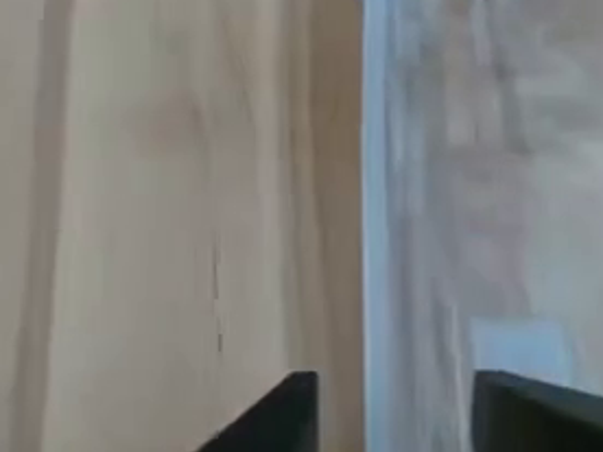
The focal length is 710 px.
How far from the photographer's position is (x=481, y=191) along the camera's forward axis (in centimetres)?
16.3

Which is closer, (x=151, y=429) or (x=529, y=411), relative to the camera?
(x=529, y=411)

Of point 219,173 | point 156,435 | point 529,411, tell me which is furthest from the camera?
point 219,173

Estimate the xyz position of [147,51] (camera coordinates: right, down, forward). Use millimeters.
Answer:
(-38, -42, 179)

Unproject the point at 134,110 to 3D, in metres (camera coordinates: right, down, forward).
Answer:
(-0.040, -0.027, 0.173)

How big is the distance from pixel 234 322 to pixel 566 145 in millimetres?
88

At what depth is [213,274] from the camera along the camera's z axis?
0.157 m

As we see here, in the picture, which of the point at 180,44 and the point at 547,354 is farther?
the point at 180,44

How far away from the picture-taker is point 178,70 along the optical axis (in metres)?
0.176

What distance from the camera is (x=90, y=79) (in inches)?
6.93

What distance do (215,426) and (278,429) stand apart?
6.6cm

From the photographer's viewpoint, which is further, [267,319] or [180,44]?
[180,44]

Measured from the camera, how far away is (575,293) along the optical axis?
0.505 feet

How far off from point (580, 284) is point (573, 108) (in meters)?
0.045

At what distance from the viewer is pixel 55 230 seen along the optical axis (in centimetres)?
16.2

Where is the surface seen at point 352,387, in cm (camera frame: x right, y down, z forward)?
(1.1, 3.4, 14.7)

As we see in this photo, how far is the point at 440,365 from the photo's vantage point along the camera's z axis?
148 millimetres

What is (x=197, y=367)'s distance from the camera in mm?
149

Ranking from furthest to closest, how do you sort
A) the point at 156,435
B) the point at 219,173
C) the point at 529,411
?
the point at 219,173 → the point at 156,435 → the point at 529,411

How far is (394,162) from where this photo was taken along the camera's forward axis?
16.6 cm

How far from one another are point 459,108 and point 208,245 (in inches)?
2.69

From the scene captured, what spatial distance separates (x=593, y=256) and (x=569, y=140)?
0.029 m
